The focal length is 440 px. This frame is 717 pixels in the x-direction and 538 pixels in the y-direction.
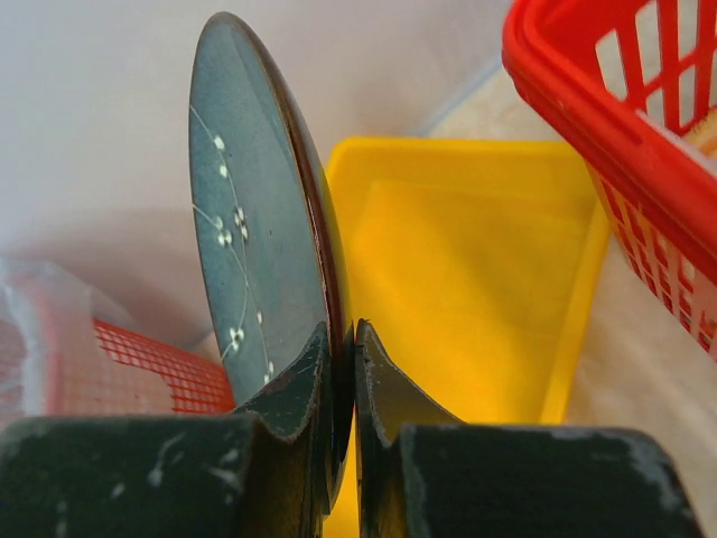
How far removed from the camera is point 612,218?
25.9cm

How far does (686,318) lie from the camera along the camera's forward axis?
0.866 feet

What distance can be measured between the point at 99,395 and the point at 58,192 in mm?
167

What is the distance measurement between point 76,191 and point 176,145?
8.5 centimetres

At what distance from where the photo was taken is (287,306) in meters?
0.202

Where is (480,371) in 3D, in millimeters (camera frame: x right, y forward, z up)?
(98, 354, -80)

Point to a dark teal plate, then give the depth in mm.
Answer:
(252, 224), 214 mm

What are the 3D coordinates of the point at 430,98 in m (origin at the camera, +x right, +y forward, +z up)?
(0.073, 0.442, 0.176)

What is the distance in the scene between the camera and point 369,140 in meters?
0.407

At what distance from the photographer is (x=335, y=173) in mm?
415

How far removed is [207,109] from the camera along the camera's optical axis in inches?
8.50

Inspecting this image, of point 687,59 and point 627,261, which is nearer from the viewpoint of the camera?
point 687,59

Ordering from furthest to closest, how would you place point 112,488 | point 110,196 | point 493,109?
point 493,109 > point 110,196 > point 112,488

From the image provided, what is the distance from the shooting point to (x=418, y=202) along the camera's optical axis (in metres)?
0.432

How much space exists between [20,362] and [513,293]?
13.64 inches

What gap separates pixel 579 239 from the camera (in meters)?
0.345

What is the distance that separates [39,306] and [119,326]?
0.072 m

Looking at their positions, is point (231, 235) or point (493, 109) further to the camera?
point (493, 109)
